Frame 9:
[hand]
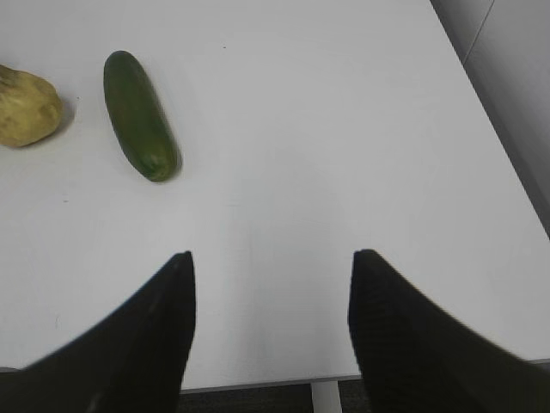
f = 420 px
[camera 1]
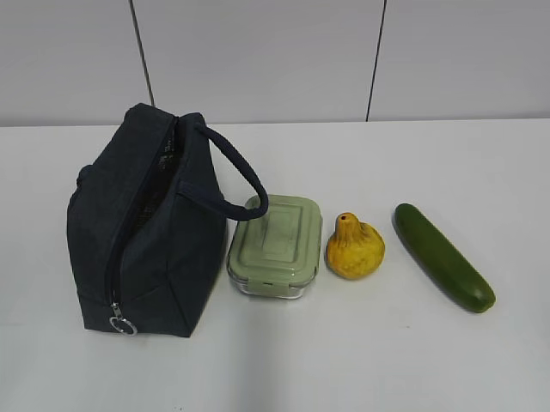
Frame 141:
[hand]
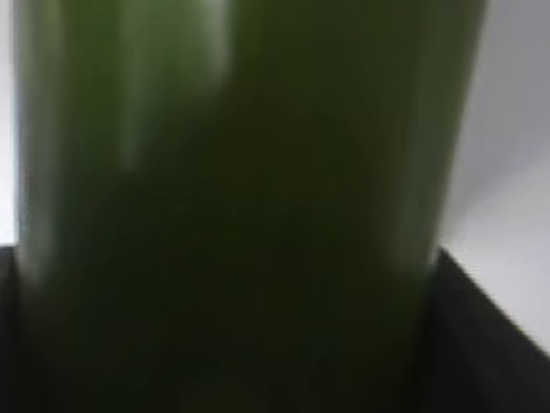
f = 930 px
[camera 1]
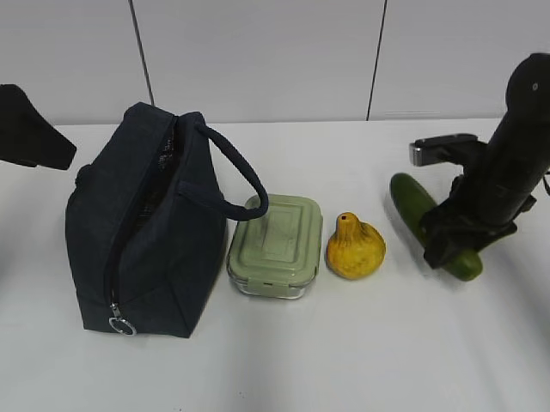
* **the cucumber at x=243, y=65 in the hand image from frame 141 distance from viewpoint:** 8.4 centimetres.
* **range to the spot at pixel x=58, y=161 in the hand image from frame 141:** 9.3 centimetres.
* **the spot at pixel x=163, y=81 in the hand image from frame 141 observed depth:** 8.5 centimetres.
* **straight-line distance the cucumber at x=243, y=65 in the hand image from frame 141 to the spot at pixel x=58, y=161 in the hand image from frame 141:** 2.3 centimetres.
